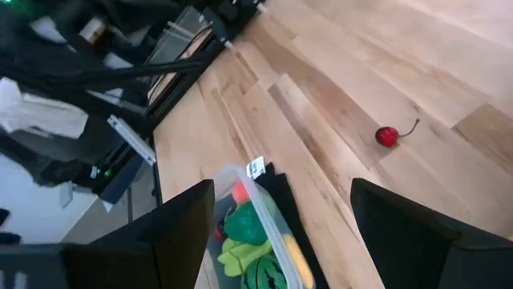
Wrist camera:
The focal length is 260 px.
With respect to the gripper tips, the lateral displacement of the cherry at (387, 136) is 124 mm right.
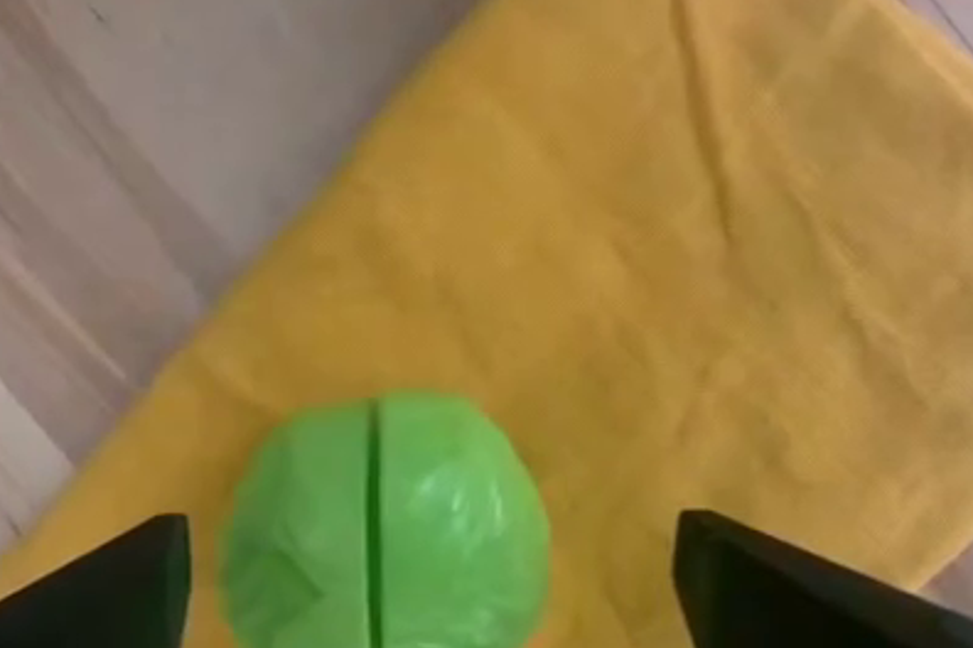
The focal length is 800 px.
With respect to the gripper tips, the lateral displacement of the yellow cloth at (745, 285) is 50 mm right.
